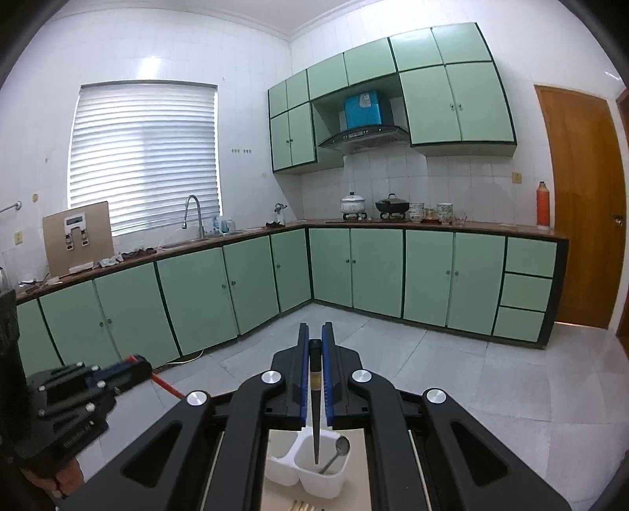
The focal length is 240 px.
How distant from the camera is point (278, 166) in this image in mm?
2448

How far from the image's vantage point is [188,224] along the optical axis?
1894 mm

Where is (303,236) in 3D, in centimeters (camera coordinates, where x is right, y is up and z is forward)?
(-10.4, 29.3, 224.9)

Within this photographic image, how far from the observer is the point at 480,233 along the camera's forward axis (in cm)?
125.3

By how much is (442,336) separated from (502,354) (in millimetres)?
504

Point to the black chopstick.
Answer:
[315,412]

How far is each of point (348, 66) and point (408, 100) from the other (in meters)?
0.697

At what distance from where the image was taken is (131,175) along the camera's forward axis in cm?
143.1

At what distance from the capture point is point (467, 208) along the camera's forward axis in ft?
5.637

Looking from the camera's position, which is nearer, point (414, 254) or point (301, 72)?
point (414, 254)

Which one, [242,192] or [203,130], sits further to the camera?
[242,192]

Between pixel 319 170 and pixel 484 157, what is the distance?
1.810 m

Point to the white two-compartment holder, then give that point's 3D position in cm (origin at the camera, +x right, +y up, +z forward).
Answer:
(314, 469), at (0.0, -27.9, 24.6)

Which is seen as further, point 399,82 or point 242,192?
point 242,192

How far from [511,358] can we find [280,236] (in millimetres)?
2019

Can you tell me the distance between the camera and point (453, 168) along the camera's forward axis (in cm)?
170.4

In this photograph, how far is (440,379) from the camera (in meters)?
1.128

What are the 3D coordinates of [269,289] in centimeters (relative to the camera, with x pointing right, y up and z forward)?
(-37.7, -18.5, 196.3)

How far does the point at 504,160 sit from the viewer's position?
1.370 meters
